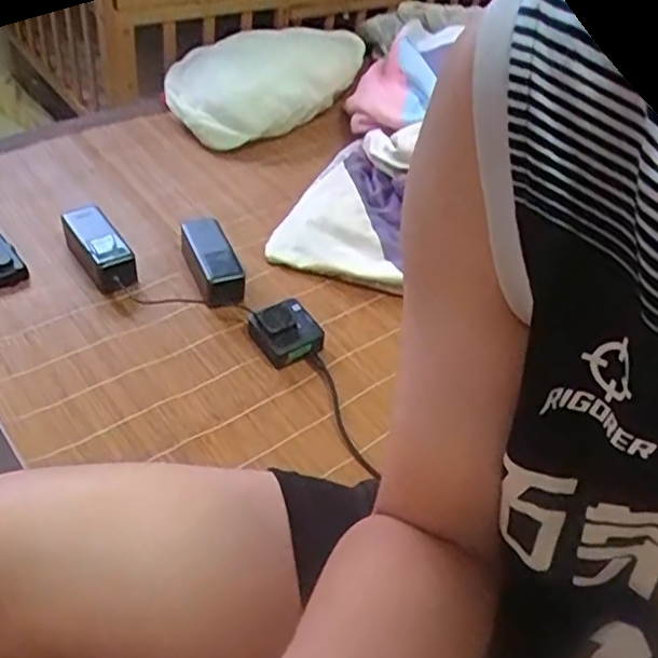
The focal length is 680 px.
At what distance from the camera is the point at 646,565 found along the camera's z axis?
0.310 metres

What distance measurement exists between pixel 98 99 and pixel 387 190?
1.958 ft

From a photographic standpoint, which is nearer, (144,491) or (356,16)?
(144,491)

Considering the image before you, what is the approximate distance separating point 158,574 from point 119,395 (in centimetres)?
37.8

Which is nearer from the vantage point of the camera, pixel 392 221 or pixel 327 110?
pixel 392 221

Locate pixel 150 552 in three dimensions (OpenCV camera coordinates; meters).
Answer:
(-0.121, 0.152, 0.458)

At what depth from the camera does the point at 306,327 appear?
2.727ft

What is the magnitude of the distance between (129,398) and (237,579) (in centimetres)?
38.0

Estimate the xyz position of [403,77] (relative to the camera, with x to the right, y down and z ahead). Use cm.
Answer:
(12.1, -40.5, 108.8)

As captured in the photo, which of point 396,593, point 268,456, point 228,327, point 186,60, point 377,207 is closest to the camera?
point 396,593

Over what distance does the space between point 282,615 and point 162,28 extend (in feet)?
3.248

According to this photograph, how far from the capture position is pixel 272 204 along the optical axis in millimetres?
1057

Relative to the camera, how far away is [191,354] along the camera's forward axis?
84.7 cm

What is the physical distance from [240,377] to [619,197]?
23.91 inches

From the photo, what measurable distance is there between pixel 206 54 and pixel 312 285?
516 millimetres

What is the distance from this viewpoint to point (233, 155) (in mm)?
1016

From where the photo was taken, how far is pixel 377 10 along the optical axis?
4.637 ft

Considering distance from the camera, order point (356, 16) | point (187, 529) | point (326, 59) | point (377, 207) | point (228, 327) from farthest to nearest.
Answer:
point (356, 16) → point (326, 59) → point (377, 207) → point (228, 327) → point (187, 529)

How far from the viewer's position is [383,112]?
102.5 centimetres

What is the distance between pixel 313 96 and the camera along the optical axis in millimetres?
1153

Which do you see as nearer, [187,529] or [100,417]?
[187,529]

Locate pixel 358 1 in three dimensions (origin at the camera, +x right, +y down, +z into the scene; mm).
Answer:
(62, -679, 1402)

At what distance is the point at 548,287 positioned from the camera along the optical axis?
25.9 centimetres
